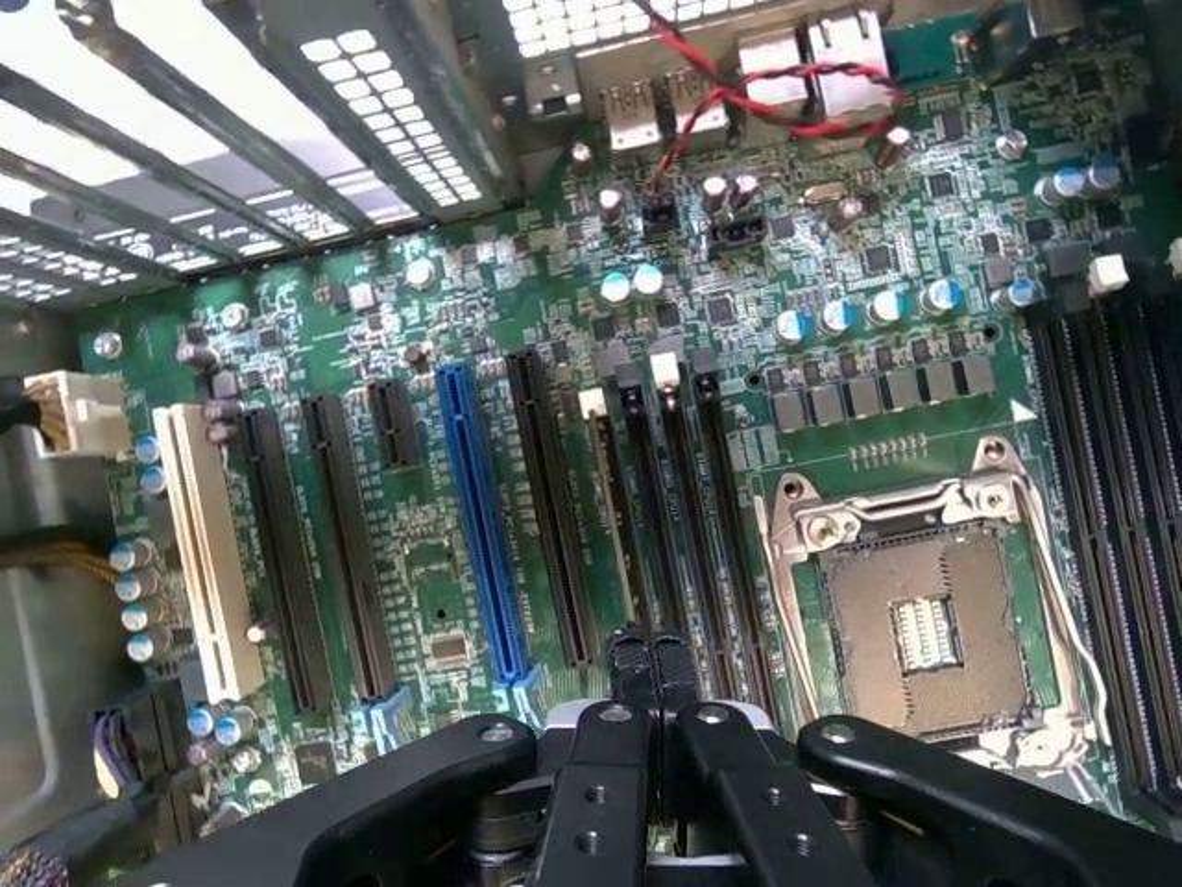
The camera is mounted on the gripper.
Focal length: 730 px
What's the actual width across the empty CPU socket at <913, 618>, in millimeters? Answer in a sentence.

From the image, the width of the empty CPU socket at <913, 618> is estimated at 48 mm.

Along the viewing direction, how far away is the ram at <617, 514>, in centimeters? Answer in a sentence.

In this image, the depth of the ram at <617, 514> is roughly 20.7 cm.

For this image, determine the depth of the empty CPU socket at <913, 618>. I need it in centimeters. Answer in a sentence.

The distance between the lens and the empty CPU socket at <913, 618> is 20.3 cm.

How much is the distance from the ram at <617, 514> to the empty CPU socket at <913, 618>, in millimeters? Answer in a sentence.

The segment joining the ram at <617, 514> and the empty CPU socket at <913, 618> has a length of 88 mm.

